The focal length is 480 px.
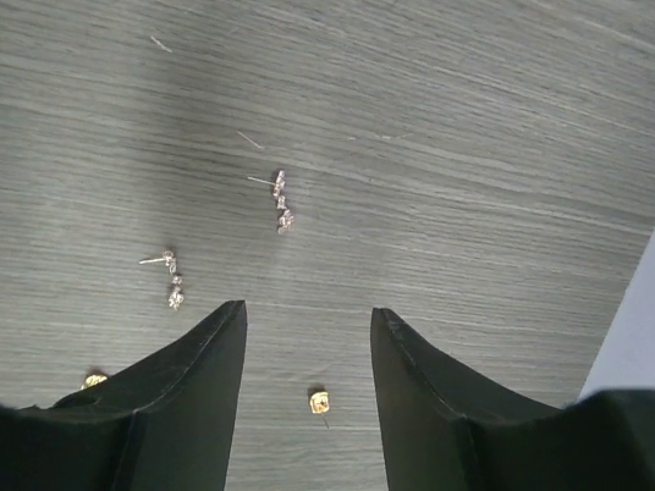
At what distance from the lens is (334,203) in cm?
21.5

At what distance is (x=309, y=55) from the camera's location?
192 mm

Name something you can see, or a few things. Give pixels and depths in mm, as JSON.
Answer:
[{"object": "gold stud", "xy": [319, 401], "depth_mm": 243}, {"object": "mixed jewelry", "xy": [281, 202], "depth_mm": 206}]

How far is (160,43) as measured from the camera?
0.572ft

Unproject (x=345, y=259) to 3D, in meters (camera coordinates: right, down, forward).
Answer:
(0.008, 0.007, 0.225)

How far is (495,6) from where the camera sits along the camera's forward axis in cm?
21.0

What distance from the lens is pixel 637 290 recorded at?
0.964 feet

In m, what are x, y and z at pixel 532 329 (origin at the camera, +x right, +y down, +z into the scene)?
(0.118, 0.049, 0.278)

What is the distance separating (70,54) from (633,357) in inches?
13.47

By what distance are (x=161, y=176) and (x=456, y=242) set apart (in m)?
0.143

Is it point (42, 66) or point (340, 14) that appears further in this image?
point (340, 14)

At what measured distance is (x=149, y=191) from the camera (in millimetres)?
188

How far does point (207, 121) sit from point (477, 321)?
0.175 meters

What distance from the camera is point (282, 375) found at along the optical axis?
0.767 feet

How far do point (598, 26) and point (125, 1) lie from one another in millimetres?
209

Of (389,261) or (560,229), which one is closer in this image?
(389,261)

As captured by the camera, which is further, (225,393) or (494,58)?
(494,58)

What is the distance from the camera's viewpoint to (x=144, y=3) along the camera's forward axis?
0.554 ft
